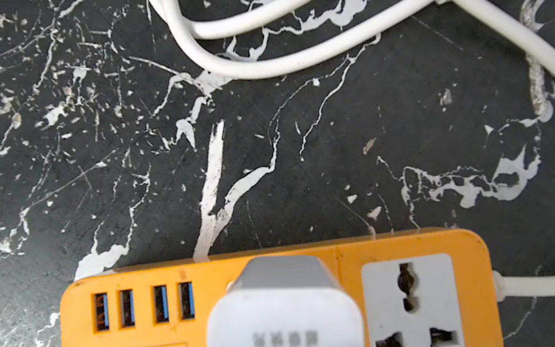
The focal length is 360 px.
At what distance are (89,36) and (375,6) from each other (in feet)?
0.453

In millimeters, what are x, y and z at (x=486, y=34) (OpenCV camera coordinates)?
(100, -62, 171)

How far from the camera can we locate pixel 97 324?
0.134m

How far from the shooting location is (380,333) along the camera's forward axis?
12.7 cm

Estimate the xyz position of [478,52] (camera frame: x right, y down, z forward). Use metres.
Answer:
(0.096, -0.053, 0.170)

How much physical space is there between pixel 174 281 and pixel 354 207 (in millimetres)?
82

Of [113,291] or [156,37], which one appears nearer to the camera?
[113,291]

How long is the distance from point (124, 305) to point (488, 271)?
13.4 cm

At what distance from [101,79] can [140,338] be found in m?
0.112

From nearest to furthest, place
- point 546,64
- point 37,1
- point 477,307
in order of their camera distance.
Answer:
1. point 477,307
2. point 546,64
3. point 37,1

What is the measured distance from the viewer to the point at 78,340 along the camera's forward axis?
13.1cm

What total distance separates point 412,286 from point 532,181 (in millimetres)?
83

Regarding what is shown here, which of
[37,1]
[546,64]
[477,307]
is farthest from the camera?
[37,1]

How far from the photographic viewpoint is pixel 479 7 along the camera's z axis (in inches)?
6.23

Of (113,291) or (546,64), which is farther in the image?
(546,64)

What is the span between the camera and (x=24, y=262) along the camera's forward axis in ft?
0.547

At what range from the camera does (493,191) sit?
16.1 cm

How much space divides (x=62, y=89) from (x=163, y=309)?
111 millimetres

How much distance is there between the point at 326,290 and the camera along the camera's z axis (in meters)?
0.068

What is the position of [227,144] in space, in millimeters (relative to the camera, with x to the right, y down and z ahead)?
(-23, -12, 170)

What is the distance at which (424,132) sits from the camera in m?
0.166

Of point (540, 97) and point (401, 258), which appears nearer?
point (401, 258)

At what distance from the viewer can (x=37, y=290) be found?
165mm
